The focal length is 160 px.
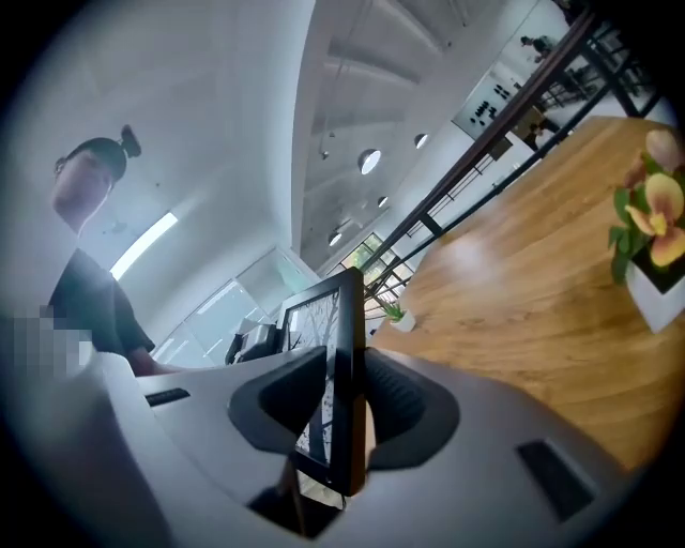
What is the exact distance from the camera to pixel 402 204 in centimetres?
605.4

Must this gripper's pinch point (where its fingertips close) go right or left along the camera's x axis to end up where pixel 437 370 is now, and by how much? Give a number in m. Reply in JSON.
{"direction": "right", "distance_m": 0.053}

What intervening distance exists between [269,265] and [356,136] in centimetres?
354.3

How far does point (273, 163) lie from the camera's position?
1.570 meters

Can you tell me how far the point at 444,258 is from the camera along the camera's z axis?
1.907 feet

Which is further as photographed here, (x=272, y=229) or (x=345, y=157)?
(x=345, y=157)

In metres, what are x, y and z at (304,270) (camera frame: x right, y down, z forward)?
(-0.666, 0.018, 2.664)

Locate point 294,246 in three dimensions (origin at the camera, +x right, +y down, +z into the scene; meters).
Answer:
(-0.889, -0.406, 2.828)

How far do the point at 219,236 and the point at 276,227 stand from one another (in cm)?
100.2

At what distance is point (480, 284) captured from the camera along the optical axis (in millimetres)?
303

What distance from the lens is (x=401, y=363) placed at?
7.8cm

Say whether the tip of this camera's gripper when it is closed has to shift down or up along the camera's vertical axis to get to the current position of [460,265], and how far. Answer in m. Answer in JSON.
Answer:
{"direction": "up", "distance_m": 0.063}

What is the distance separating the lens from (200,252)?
2.165m

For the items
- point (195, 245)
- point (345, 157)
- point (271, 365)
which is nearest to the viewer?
point (271, 365)

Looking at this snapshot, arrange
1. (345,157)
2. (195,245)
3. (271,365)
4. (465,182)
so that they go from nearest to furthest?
(271,365)
(195,245)
(345,157)
(465,182)

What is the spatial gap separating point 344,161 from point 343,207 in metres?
1.803

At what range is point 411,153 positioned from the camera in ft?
14.657

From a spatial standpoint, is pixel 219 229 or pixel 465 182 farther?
pixel 465 182

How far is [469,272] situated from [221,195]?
104.63 inches

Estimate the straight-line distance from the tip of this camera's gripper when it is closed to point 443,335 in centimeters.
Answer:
29.7

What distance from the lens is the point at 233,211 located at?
2.180 m

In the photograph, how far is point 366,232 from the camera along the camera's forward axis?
5945 mm

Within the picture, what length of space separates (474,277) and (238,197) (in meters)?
2.776

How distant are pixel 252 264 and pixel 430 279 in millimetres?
2621

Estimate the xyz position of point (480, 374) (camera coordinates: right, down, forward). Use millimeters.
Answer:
(191, 147, 162)

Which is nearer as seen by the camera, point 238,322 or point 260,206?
point 238,322

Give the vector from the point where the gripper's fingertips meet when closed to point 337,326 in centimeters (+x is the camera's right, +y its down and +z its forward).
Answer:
(0.2, -1.1, 0.7)
